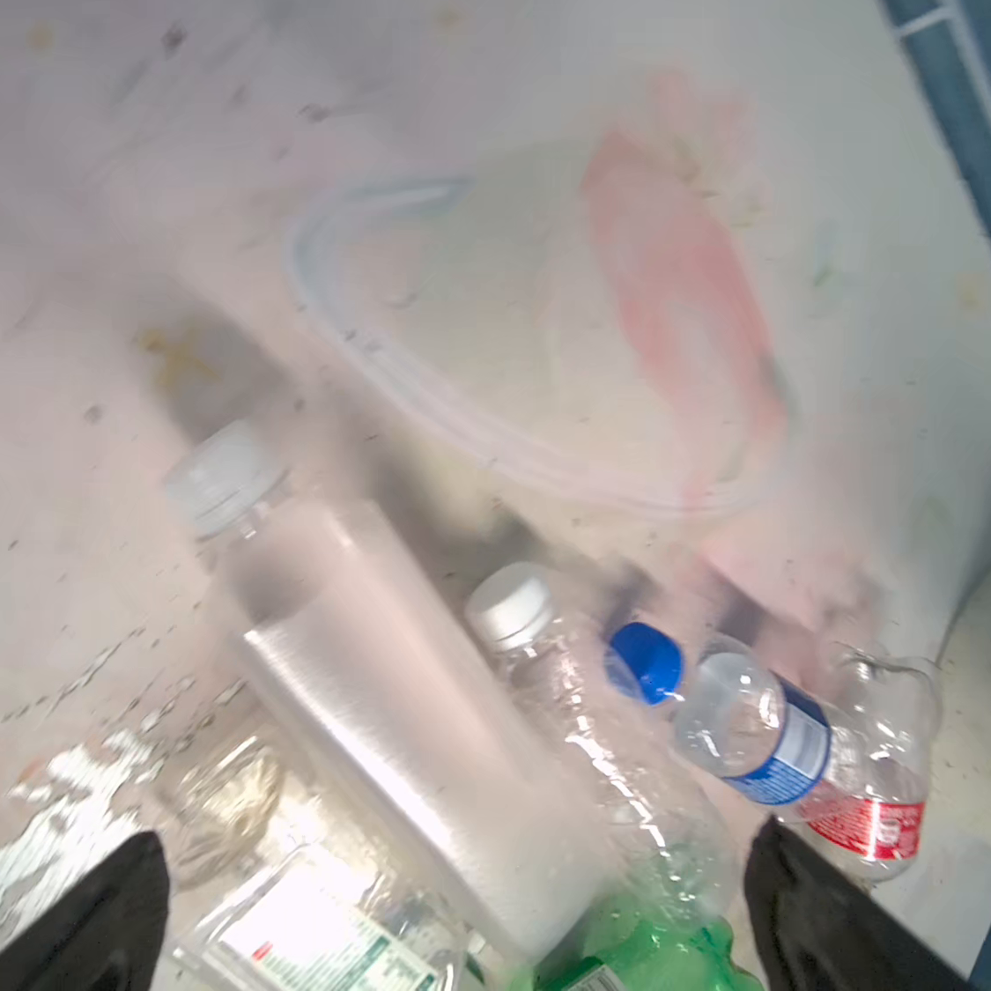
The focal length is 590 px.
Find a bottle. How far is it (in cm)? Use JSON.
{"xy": [367, 676], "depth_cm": 17.0}
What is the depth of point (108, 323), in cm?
17.8
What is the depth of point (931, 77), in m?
0.351
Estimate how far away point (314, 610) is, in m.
0.163
